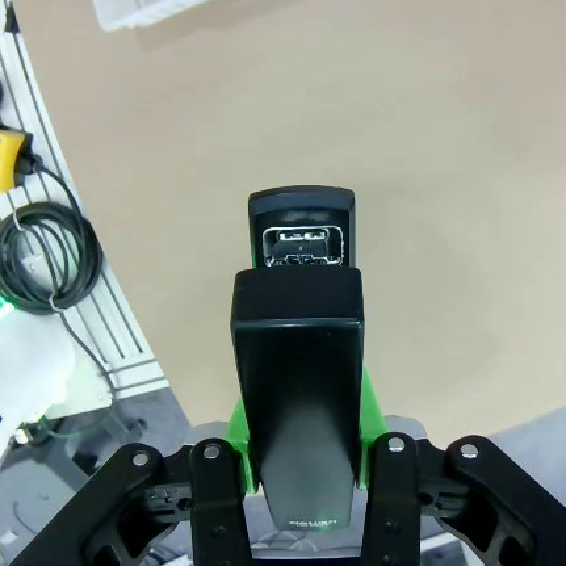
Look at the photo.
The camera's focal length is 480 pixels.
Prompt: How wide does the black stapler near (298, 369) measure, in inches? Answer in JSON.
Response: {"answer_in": 1.0}

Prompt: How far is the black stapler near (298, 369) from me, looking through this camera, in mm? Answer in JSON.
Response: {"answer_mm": 97}

